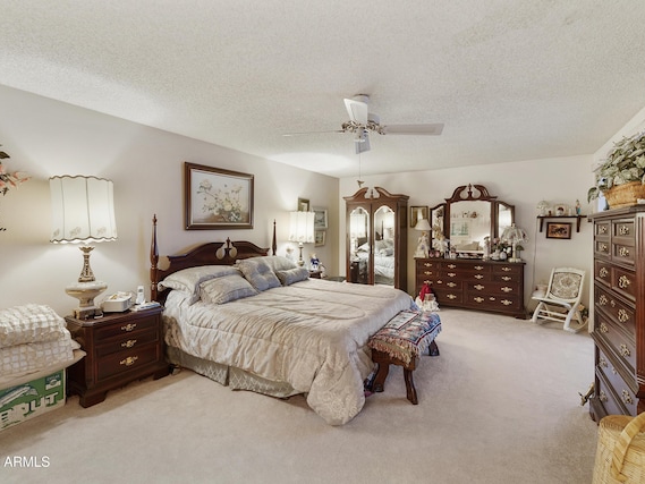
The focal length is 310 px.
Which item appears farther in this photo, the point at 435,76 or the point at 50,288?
the point at 50,288

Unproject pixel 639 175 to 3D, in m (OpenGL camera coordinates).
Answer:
(1.53, 0.32, -1.46)

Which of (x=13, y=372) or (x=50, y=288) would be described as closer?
(x=13, y=372)

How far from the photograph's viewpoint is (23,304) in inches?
100

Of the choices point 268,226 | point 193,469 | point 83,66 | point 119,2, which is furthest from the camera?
point 268,226

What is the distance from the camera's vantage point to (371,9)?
1.53m

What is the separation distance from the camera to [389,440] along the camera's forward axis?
2035mm

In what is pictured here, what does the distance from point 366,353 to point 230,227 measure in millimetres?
2587

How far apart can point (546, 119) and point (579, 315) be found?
114 inches

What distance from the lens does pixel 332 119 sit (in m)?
3.04

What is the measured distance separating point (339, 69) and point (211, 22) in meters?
0.83

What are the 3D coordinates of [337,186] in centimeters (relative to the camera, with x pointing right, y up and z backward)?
(32, 117, -659)

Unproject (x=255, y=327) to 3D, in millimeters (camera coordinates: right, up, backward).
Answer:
(-559, -715, -2648)

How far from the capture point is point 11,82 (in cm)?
240

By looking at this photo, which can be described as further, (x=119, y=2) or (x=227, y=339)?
(x=227, y=339)

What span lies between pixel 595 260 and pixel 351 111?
1.99 m

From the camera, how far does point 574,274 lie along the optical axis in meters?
4.44

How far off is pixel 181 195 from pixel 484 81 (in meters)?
3.24

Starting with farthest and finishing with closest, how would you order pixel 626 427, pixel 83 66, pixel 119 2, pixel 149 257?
pixel 149 257 > pixel 83 66 > pixel 119 2 > pixel 626 427

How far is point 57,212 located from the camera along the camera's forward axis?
99.6 inches

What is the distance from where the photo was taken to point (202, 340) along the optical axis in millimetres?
2884

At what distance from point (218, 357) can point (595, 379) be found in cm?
296

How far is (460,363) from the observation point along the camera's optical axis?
3174 millimetres
